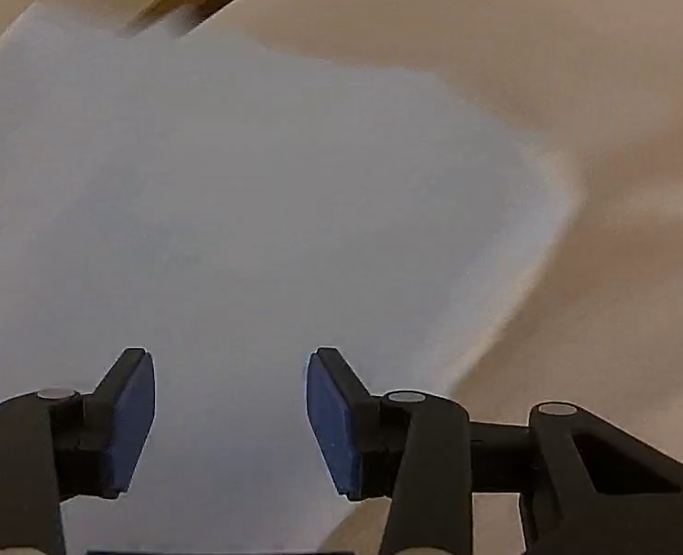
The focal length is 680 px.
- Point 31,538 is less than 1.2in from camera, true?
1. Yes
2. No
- 2
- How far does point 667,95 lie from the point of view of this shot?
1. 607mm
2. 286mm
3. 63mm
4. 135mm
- 2
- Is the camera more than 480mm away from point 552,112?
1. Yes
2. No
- 2
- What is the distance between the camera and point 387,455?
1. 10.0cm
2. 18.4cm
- 1
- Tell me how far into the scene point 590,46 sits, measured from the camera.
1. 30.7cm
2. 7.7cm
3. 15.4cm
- 1
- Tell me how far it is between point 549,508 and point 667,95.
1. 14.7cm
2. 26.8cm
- 2
